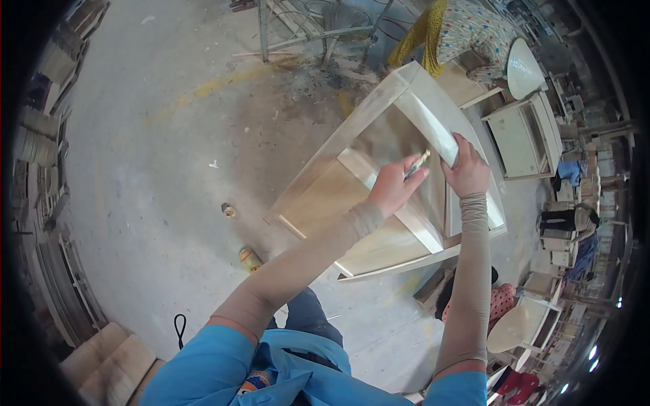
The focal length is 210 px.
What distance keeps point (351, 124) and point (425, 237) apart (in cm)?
33.8

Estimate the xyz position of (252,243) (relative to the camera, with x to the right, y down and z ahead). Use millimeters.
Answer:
(-458, 291, 1160)

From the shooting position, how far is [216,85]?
1.122 meters

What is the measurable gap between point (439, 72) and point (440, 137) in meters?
1.082

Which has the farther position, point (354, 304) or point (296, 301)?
point (354, 304)

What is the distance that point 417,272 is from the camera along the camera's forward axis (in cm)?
140.9

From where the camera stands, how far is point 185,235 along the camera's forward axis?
1097 millimetres

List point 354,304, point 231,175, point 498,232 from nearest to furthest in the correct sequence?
point 498,232, point 231,175, point 354,304

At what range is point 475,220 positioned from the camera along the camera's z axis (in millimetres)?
306

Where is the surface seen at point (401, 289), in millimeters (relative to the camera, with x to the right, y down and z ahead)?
(544, 712, 1389)

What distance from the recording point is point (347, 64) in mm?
1386

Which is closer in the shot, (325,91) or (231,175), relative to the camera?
(231,175)

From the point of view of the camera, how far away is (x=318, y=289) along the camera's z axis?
4.171 ft

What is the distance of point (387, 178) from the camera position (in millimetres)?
311

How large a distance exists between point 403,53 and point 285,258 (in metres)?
1.608

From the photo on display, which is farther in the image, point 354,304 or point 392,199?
point 354,304

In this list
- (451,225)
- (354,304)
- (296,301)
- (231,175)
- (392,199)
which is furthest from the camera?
(354,304)

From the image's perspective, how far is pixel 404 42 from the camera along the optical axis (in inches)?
42.77

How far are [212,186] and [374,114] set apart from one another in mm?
1117

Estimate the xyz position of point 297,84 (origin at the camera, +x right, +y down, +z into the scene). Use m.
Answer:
(-0.225, -0.758, 1.277)

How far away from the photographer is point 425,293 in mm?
1553

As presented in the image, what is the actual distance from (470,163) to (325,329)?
564 mm

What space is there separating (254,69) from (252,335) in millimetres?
1508
